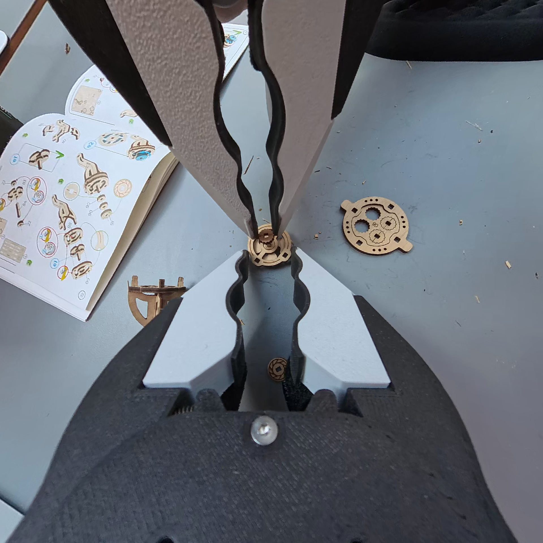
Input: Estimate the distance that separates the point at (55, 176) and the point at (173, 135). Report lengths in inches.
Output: about 6.7in
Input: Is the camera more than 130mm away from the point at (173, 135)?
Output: no
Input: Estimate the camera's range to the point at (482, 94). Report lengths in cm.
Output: about 17.2cm
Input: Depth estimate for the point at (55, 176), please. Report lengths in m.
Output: about 0.180m
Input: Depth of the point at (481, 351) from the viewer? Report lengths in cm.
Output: about 12.6cm
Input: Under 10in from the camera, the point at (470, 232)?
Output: yes
